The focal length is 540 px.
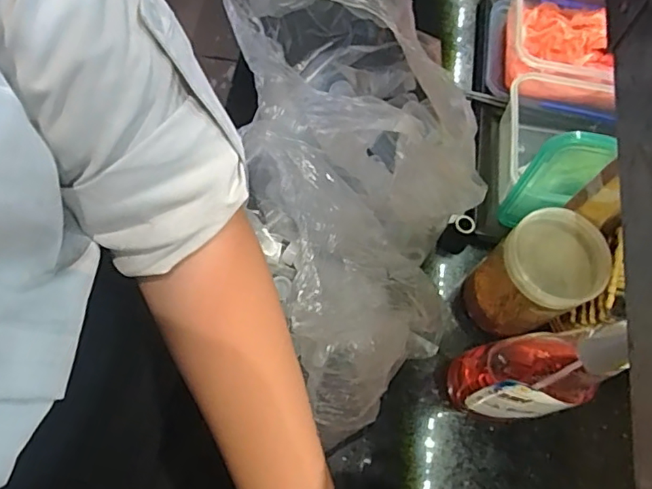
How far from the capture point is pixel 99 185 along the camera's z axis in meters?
0.26

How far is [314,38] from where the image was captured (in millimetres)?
634

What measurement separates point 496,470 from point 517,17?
548 millimetres

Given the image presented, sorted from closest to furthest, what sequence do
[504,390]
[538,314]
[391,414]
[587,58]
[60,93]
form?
[60,93], [504,390], [538,314], [391,414], [587,58]

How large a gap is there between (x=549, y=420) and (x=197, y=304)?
0.43 meters

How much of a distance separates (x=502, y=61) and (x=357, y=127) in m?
0.41

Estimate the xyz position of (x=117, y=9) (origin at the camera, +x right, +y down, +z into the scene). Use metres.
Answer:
(-0.089, -0.100, 0.232)

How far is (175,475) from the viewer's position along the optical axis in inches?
20.77

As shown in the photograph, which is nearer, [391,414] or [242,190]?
[242,190]

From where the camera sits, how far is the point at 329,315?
17.58 inches

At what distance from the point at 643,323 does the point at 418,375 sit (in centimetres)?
36.3

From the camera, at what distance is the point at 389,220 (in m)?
0.57

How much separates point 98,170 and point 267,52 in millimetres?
300

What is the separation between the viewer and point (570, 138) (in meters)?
0.50

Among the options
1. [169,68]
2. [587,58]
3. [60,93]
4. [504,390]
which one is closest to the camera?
[60,93]

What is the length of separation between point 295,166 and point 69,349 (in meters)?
0.26

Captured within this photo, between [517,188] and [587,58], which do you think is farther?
[587,58]

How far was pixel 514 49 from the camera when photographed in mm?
695

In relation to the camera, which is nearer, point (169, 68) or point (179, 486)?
point (169, 68)

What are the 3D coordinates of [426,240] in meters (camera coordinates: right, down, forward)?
(0.110, -0.004, 0.593)

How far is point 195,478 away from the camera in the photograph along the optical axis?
20.89 inches

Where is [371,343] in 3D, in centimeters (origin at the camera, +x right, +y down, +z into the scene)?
(3.5, 7.5, 41.3)

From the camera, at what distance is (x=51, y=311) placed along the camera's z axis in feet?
0.90
